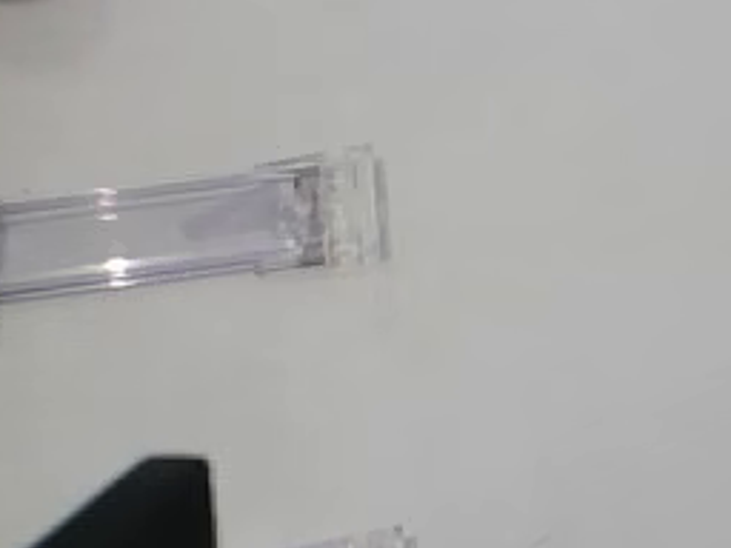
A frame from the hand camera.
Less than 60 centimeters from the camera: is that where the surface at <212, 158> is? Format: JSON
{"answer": true}

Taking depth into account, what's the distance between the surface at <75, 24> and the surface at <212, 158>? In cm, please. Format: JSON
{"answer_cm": 7.9}

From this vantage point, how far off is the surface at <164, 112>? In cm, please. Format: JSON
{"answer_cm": 44.7}

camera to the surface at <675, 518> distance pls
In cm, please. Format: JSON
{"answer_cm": 34.1}

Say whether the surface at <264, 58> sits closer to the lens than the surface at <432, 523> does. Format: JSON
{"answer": false}

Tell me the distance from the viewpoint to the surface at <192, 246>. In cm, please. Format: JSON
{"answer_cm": 41.3}

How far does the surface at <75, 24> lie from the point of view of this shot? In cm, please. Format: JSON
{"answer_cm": 47.6}

